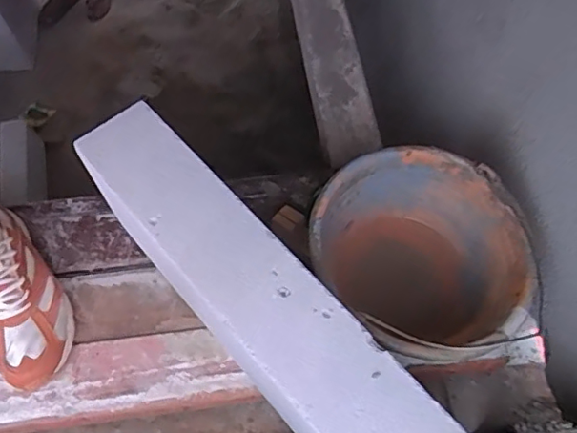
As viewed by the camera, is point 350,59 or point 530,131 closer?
point 530,131

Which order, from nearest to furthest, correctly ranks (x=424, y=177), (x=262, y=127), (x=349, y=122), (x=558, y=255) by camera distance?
(x=558, y=255), (x=424, y=177), (x=349, y=122), (x=262, y=127)

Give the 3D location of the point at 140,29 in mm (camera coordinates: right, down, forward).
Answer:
(-663, -840, 2394)

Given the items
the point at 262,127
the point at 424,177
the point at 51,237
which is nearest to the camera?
the point at 424,177

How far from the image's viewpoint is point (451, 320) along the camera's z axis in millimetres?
744

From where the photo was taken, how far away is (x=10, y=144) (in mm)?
2144

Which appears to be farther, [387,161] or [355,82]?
[355,82]

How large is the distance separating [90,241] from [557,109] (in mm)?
636

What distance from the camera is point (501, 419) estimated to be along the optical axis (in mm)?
787

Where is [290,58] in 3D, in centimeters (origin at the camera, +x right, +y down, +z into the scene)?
(0.8, -68.4, 232.5)

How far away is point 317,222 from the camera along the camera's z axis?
1.989 feet

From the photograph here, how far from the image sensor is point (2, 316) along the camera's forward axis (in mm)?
651

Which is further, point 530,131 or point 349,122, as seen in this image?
point 349,122

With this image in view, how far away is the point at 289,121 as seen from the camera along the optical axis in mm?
2077

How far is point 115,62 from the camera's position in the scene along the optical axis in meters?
2.321

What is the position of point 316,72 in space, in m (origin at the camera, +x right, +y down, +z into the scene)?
(0.050, -0.263, 0.979)

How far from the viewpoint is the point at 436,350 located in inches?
21.54

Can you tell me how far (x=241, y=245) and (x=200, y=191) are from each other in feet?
0.270

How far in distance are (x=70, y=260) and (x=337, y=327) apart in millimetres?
442

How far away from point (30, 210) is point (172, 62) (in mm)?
1586

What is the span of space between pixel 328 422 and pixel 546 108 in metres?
0.428

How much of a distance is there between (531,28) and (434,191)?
0.724ft

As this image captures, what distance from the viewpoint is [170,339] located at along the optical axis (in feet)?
2.336
